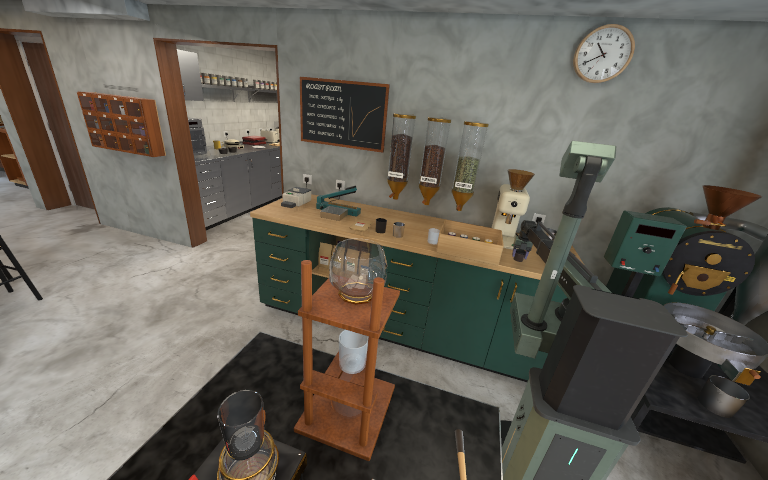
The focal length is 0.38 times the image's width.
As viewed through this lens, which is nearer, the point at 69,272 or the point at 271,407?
the point at 271,407

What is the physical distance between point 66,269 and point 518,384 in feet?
13.489

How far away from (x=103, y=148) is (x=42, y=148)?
54.97 inches

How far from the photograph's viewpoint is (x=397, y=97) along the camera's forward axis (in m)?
2.296

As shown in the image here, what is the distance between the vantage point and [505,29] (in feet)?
6.418

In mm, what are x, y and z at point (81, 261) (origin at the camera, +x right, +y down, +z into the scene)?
(-3022, 215, 3092)

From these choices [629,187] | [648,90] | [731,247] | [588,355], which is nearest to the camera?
[588,355]

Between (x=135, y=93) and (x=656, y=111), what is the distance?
4.253 metres

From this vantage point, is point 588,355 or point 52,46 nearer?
point 588,355

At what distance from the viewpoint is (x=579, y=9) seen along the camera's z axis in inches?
67.48

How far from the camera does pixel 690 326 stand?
154.7 centimetres

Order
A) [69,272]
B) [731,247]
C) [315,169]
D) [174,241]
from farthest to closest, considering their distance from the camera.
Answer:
[174,241] → [69,272] → [315,169] → [731,247]

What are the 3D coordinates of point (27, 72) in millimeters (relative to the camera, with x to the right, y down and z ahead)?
(-4220, -1983, 3663)

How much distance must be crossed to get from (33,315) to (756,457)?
492.1 cm

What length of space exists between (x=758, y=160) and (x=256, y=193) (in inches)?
198.23

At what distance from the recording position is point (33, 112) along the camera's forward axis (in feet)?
12.442

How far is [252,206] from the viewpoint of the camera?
4.655 metres

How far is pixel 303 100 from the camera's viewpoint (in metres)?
2.499

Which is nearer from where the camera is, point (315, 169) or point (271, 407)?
point (271, 407)

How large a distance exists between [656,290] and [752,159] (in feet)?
3.246

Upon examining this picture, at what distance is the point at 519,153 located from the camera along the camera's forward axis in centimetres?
219.3

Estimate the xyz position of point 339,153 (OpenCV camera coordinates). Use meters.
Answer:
(-0.373, -0.725, 2.595)

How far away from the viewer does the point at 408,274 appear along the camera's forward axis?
209.1cm
